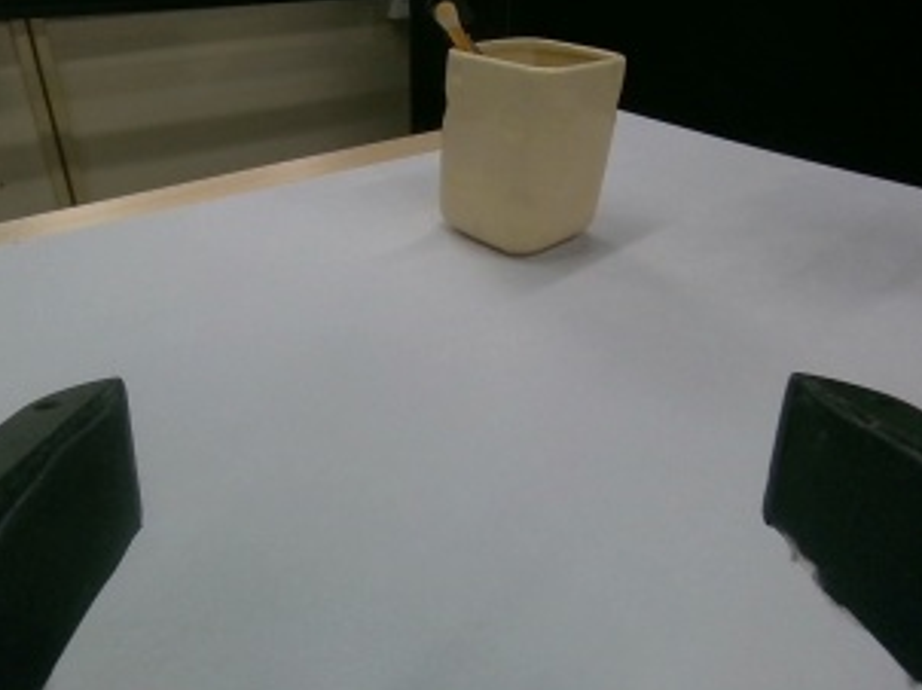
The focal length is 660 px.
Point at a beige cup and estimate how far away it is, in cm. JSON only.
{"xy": [535, 90], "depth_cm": 34.8}
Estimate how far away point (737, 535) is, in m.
0.231
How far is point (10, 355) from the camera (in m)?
0.311
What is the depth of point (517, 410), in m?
0.285
